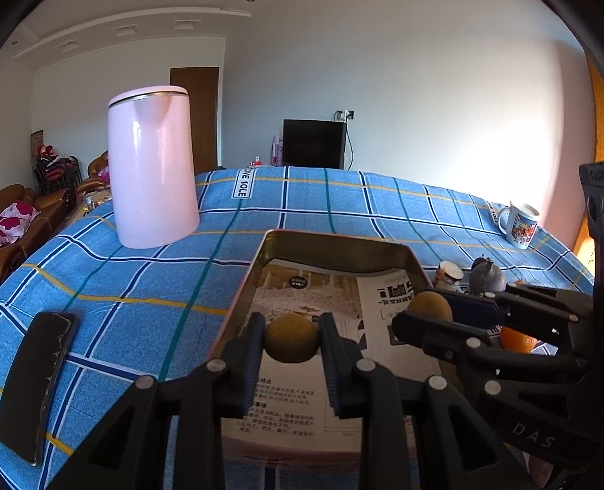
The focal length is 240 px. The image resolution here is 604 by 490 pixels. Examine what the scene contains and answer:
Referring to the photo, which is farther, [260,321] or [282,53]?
[282,53]

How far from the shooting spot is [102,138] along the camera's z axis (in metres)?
2.477

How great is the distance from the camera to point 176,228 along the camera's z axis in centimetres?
29.5

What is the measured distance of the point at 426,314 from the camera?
0.367 feet

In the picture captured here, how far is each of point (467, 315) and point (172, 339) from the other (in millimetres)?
203

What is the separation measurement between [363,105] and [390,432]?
1.847m

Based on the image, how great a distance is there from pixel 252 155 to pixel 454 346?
128.70 inches

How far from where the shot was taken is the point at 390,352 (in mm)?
164

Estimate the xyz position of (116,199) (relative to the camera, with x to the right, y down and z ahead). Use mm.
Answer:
(-246, -65, 246)

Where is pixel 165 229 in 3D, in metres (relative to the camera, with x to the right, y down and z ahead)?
(-0.180, -0.023, 0.283)

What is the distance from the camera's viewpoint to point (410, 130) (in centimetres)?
127.2

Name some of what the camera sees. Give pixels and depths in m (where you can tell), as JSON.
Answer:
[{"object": "pink metal tin", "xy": [271, 242], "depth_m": 0.244}, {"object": "tall pink kettle", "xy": [151, 168], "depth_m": 0.245}, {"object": "black phone", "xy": [36, 383]}, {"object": "round yellow-brown fruit", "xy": [292, 338], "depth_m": 0.100}, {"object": "mug", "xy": [520, 224]}]

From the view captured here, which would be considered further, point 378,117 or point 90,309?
point 378,117

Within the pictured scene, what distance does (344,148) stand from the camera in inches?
61.83

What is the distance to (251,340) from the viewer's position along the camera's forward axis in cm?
9.1

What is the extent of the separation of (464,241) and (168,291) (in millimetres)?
468

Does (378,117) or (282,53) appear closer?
(378,117)

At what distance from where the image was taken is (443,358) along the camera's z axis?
3.49 inches
